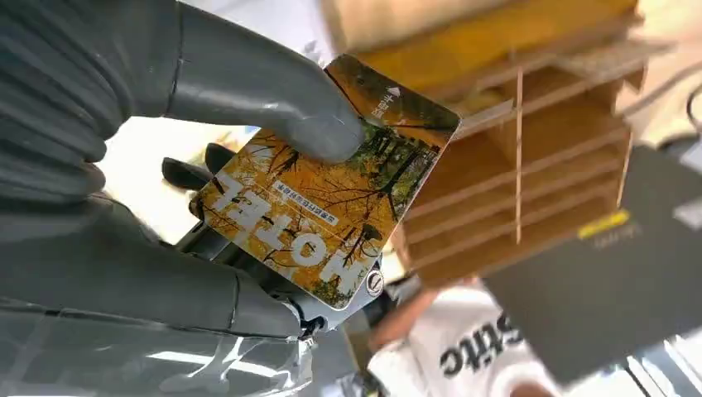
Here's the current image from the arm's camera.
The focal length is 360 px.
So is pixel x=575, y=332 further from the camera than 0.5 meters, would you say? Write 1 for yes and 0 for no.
0

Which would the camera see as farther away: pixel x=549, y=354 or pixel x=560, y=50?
pixel x=549, y=354

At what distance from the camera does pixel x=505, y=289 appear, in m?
0.415

